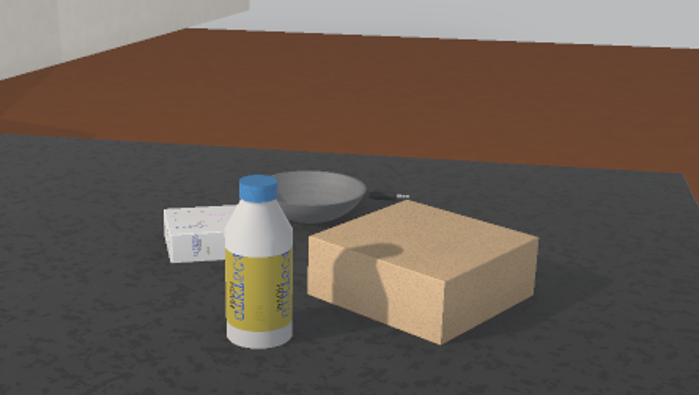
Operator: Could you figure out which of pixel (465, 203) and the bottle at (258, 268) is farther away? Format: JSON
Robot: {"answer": "pixel (465, 203)"}
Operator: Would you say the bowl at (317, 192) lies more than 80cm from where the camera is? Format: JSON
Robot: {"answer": true}
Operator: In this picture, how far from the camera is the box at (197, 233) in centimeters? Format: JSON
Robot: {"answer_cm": 102.6}
